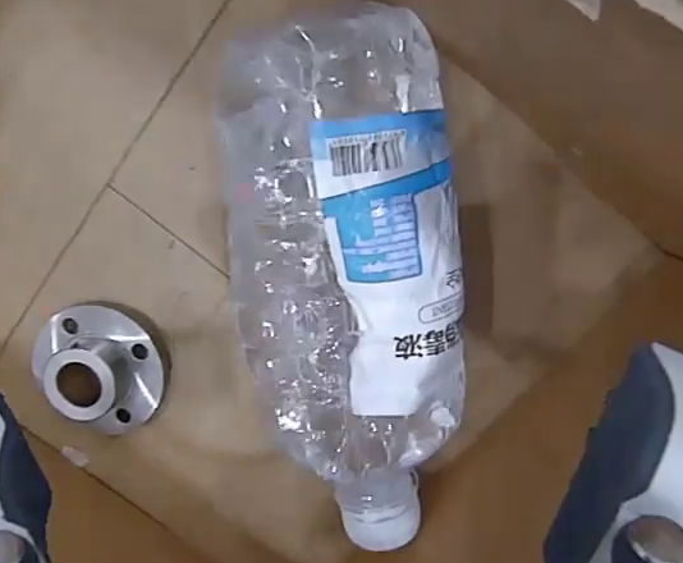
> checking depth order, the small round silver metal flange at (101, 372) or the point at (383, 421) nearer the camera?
The point at (383, 421) is the nearer one.
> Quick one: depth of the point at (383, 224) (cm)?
18.2 centimetres from the camera.
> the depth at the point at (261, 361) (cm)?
It's 21.1 centimetres away.
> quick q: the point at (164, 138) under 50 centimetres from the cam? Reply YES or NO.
YES.
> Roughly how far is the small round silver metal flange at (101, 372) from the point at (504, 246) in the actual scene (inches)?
Roughly 6.5 inches in a straight line.
